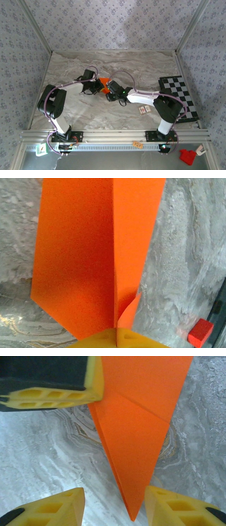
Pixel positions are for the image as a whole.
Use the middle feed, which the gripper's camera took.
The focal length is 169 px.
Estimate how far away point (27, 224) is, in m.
0.082
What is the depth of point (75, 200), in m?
0.090
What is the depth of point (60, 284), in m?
0.102
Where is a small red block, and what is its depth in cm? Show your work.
Location: (200, 332)
Opposite edges: (191, 344), (208, 321)
Size in the image = sqrt((208 - 191)^2 + (344 - 321)^2) = 29 px
Real size ≈ 6.7 cm
Distance from the camera = focal length * real size / size in the image = 169 * 6.7 / 29 = 39.0 cm
